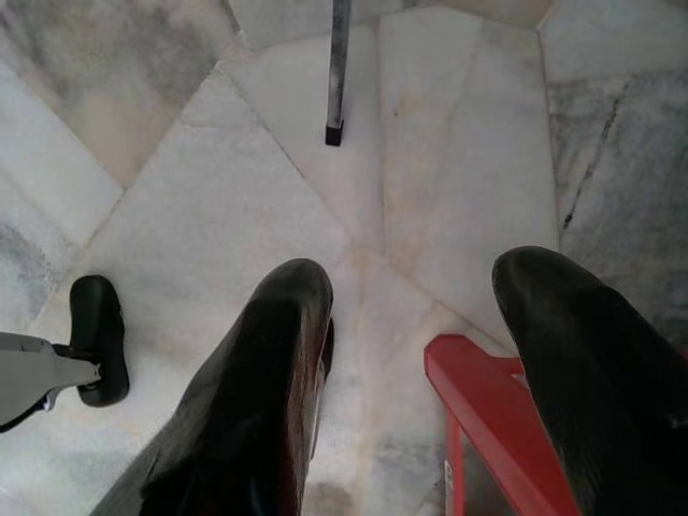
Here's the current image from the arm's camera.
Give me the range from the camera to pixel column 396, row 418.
The distance between the lens and pixel column 396, row 418 is 25.6 in.
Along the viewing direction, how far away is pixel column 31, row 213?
From the viewpoint of this photo, pixel column 31, row 213 is 25.6 in away.
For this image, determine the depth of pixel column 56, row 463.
Pixel column 56, row 463 is at a depth of 26.4 in.
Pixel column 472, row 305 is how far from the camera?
Looking through the camera, pixel column 472, row 305 is about 25.2 in away.
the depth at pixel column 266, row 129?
From where the picture was taken, pixel column 266, row 129 is about 25.1 in away.
